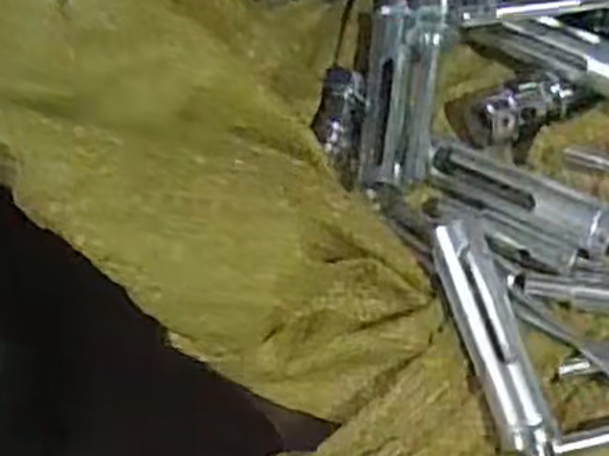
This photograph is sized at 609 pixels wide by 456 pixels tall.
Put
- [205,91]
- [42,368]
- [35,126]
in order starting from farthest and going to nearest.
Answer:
[42,368] → [205,91] → [35,126]

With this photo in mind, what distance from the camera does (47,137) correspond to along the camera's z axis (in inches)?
10.27

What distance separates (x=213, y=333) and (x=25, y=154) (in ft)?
0.252

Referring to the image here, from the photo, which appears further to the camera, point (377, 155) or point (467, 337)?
point (377, 155)

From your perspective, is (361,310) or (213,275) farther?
(361,310)

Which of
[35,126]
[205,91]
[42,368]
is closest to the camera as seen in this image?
[35,126]

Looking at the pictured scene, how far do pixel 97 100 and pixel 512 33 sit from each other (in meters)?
0.154

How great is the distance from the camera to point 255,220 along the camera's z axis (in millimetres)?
260

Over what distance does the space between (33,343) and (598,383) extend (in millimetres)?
622

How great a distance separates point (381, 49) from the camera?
0.337 metres

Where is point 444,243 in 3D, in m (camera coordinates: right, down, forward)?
(0.046, 0.005, 0.286)

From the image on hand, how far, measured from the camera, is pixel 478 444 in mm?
276

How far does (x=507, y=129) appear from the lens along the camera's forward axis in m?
0.318

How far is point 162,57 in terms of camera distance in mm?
292

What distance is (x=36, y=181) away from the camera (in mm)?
264

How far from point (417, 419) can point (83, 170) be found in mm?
126

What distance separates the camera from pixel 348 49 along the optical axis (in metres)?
0.351

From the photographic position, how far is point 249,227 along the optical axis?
0.854 feet

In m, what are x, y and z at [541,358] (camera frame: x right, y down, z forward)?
(0.079, 0.044, 0.289)

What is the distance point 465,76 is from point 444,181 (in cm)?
5.3

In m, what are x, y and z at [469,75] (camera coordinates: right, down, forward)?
(0.064, -0.059, 0.347)

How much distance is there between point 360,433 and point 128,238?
0.304ft

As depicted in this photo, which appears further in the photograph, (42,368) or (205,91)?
(42,368)
